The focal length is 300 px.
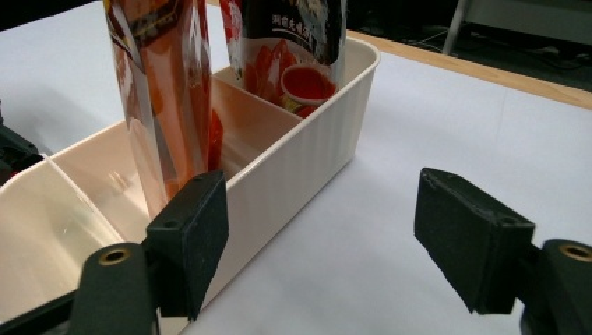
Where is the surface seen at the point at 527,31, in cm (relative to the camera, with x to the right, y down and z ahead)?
(103.0, -60.5, 134.0)

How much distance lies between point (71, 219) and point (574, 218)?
0.359 m

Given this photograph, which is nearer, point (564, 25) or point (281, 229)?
point (281, 229)

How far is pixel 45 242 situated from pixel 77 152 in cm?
6.4

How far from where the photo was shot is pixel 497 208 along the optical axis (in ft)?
0.234

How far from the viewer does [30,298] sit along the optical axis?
0.189 meters

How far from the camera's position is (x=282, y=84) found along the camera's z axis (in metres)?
0.208

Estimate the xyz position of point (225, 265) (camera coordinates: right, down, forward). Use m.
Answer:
(-0.038, 0.054, 0.166)

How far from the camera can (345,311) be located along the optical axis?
0.585 ft

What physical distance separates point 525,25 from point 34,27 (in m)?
1.717

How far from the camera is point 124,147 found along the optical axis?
0.231 metres

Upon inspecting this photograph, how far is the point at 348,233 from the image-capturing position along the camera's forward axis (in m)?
0.214

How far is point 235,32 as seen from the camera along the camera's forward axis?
9.21 inches

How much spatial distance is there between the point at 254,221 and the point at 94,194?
0.143 metres

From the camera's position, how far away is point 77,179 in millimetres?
213

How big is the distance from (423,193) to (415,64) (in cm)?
32.5

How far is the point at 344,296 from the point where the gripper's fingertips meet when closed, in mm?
104

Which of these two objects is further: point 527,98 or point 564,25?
point 564,25

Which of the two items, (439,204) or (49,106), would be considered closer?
(439,204)

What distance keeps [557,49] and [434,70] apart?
1866 millimetres

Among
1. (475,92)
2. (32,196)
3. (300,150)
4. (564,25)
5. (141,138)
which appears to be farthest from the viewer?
(564,25)

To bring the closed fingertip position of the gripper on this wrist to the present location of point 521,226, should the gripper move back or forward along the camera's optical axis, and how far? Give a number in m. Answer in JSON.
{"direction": "back", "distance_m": 0.048}

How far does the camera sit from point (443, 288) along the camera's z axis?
18.6cm

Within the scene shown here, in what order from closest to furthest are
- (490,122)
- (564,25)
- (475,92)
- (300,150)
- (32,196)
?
1. (300,150)
2. (32,196)
3. (490,122)
4. (475,92)
5. (564,25)

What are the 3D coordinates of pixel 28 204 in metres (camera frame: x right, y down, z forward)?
(-0.170, 0.024, 0.192)

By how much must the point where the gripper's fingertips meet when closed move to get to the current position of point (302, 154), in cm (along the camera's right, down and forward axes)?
(-0.5, -1.4, 5.7)

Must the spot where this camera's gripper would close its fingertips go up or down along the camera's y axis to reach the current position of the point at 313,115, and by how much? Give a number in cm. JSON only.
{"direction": "up", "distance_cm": 3.4}
